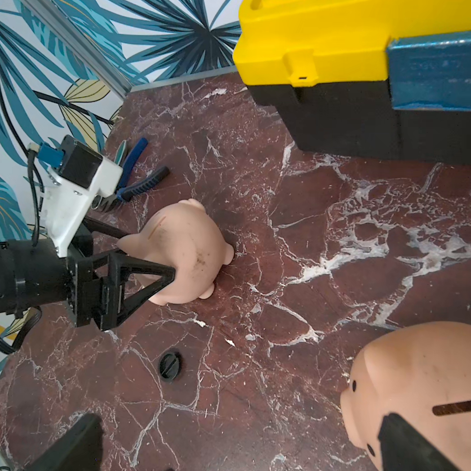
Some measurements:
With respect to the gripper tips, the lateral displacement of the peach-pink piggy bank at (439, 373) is 11.9 cm right.
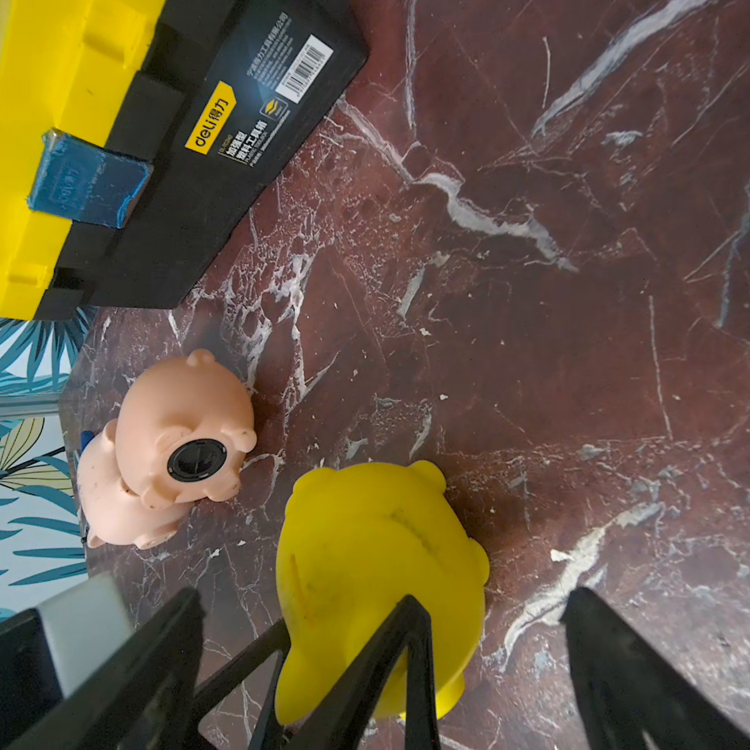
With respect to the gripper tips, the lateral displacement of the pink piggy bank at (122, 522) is 23.9 cm left.
